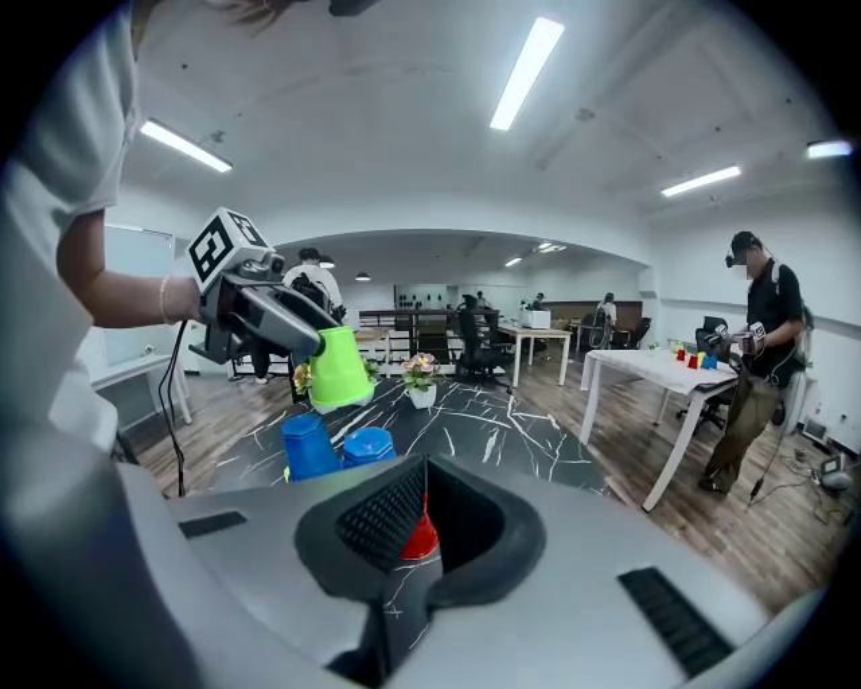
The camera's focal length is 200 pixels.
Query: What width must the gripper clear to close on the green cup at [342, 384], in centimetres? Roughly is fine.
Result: 5 centimetres
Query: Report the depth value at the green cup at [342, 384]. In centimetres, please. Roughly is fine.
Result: 20 centimetres
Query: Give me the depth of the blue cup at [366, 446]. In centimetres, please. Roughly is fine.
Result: 17 centimetres
